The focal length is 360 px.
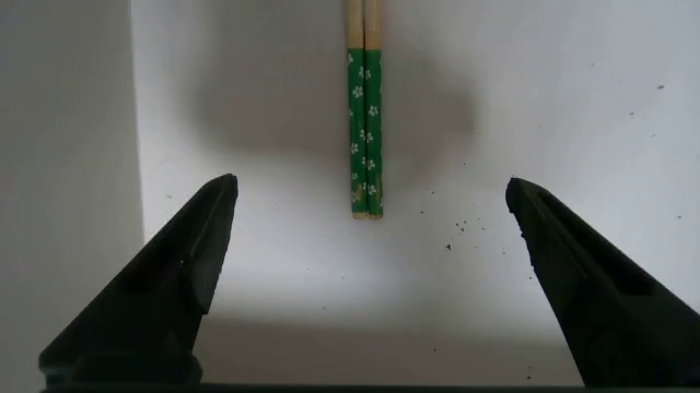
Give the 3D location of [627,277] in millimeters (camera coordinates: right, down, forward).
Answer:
(64, 19, 81)

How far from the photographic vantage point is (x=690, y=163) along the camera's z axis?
16.1 cm

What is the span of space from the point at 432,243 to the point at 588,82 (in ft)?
0.320

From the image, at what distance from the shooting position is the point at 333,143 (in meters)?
0.160

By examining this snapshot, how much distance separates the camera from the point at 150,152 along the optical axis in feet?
0.536

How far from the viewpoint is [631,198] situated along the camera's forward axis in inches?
6.53

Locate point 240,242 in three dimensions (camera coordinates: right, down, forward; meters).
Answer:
(-0.053, 0.023, 0.175)

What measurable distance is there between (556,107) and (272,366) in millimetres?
193

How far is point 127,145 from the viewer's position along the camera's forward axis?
0.524 ft

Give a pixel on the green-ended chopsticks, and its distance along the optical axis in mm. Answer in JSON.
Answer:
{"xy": [366, 109], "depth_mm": 152}

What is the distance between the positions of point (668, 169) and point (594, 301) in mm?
126

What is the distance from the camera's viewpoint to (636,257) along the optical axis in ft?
0.569

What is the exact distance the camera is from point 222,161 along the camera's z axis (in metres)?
0.164

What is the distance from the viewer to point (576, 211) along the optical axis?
0.551 feet

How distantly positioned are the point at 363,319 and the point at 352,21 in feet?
0.467
